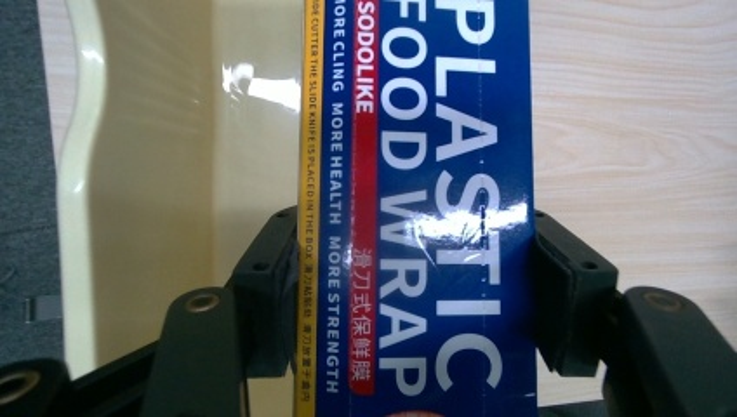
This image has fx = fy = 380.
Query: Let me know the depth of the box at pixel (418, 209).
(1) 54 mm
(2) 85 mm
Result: (2)
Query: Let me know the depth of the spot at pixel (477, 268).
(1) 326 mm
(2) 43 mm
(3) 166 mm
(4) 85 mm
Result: (4)
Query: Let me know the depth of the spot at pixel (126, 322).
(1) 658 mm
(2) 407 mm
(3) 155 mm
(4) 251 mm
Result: (3)
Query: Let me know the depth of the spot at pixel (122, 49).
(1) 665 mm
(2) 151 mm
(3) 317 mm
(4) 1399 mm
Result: (2)
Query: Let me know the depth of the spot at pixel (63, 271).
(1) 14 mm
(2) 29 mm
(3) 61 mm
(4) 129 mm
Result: (4)
